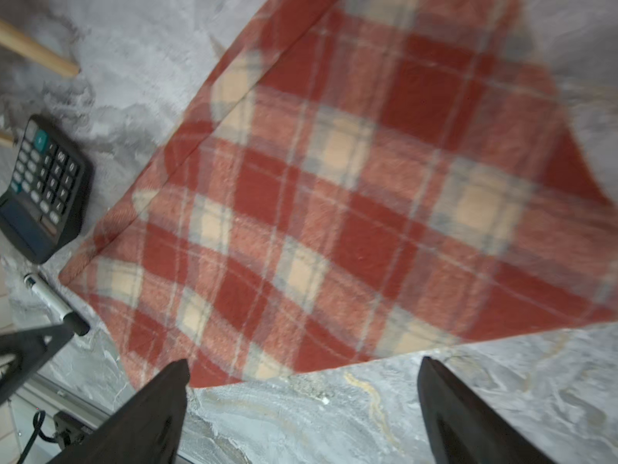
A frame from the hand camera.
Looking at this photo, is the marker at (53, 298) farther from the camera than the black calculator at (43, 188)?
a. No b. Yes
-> b
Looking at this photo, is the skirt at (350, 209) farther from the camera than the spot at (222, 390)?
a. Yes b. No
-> b
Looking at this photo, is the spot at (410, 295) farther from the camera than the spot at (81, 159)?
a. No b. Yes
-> a
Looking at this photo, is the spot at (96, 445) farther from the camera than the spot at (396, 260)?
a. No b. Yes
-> a
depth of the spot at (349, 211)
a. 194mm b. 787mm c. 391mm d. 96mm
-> a
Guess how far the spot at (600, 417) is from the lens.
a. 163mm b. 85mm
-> a
